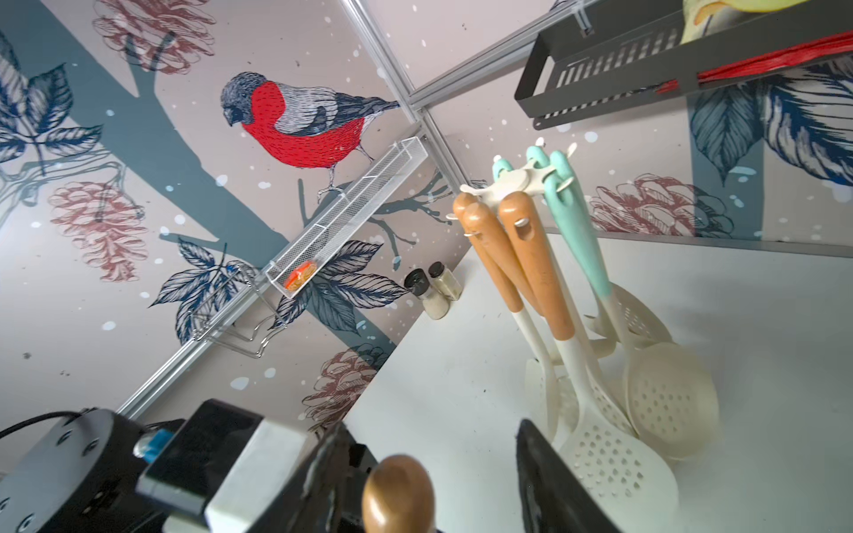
Compute the depth of the kitchen utensil rack at column 321, row 239 in camera coordinates. around 668 millimeters
Report the longest visible dimension of the kitchen utensil rack at column 321, row 239. around 462 millimeters
